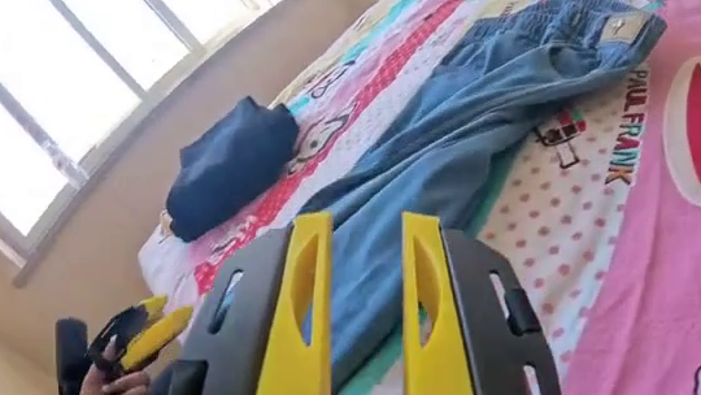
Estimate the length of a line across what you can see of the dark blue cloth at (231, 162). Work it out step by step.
Physical size ≈ 33.6 cm
Endpoints: (169, 215), (290, 114)
Size in the image = √((290 - 169)² + (215 - 114)²) = 158 px
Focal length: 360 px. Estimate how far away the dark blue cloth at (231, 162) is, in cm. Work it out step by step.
Distance = focal length × physical size / size in the image = 360 × 33.6 / 158 = 76.6 cm
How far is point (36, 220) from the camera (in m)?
1.236
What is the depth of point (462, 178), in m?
0.320
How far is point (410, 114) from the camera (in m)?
0.492
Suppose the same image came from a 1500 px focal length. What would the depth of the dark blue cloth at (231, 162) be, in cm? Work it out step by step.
Distance = focal length × physical size / size in the image = 1500 × 33.6 / 158 = 319.0 cm
